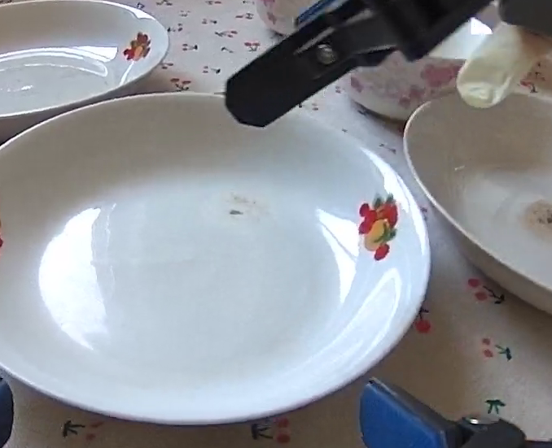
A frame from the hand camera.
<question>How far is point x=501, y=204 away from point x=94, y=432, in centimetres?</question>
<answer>About 22.0 centimetres, straight-line.</answer>
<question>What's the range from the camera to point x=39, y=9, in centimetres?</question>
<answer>It's roughly 39.5 centimetres from the lens.</answer>
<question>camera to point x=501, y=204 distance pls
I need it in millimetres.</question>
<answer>294 millimetres.</answer>
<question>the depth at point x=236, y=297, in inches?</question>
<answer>Roughly 8.9 inches.</answer>
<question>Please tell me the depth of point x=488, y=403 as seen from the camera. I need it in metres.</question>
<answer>Close to 0.202 metres.</answer>
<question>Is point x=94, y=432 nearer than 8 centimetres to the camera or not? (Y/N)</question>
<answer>N</answer>
